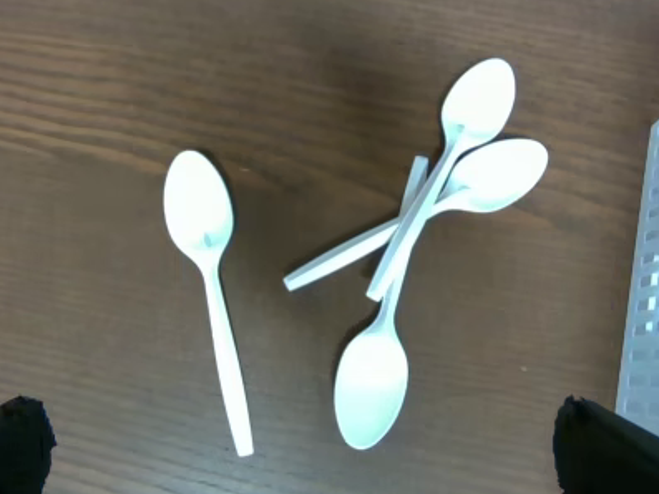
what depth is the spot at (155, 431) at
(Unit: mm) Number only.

282

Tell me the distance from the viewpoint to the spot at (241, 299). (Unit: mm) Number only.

300

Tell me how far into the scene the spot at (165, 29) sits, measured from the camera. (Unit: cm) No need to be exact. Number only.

33

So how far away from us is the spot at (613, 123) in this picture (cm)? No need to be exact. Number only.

34

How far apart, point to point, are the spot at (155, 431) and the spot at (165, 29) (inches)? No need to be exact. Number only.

10

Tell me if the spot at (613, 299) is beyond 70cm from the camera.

no

